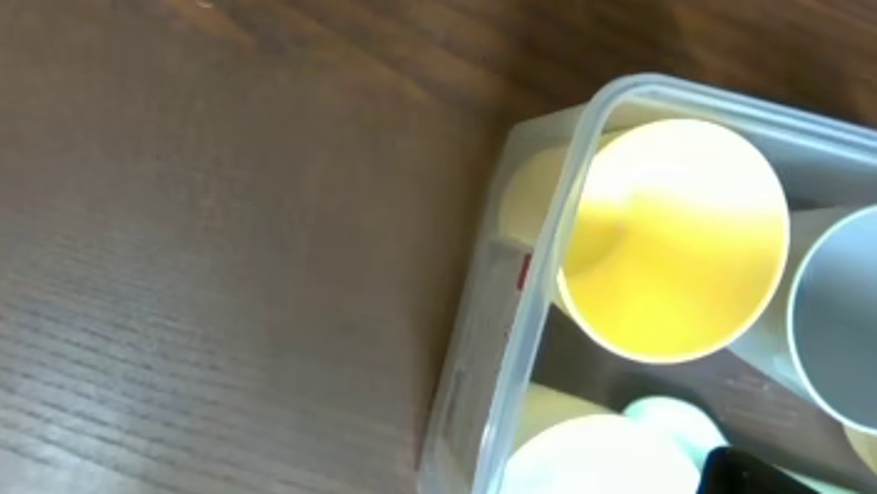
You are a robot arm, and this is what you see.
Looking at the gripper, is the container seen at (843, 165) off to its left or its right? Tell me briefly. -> Looks like right.
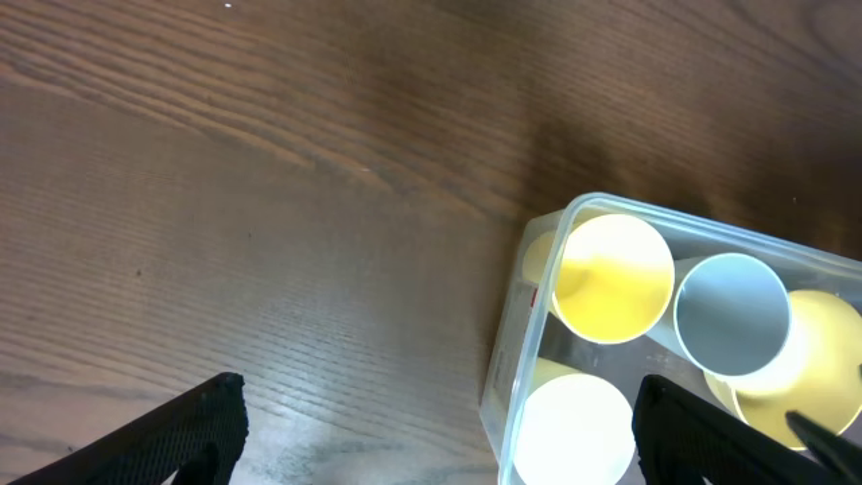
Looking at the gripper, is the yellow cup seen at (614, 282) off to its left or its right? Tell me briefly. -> Looks like right.
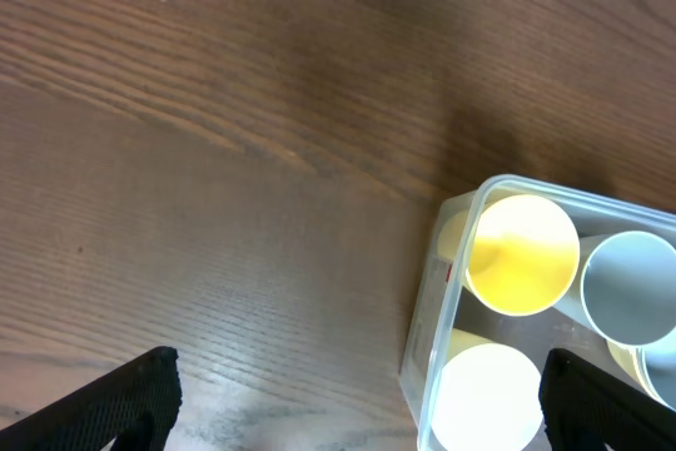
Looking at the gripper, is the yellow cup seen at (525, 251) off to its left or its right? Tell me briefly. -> Looks like right.
